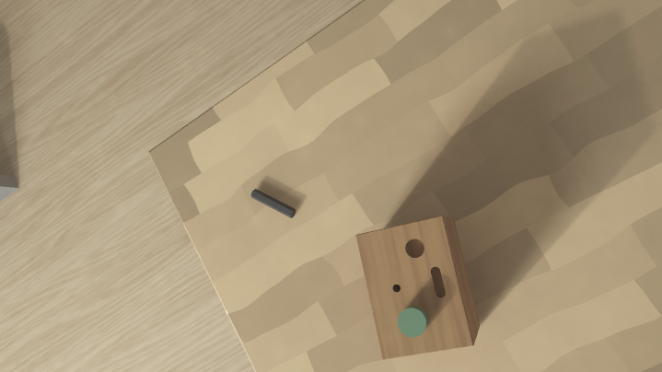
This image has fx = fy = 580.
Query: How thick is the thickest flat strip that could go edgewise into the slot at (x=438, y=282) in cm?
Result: Around 0.6 centimeters
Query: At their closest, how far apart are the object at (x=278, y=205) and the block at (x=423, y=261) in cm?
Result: Around 7.1 centimeters
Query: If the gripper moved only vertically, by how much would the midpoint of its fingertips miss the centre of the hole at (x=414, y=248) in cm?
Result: Around 3.0 centimeters
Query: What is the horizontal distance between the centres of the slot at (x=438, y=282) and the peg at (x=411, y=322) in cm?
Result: Around 2.8 centimeters
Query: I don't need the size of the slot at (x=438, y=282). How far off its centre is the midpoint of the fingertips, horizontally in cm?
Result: Around 0.5 centimeters
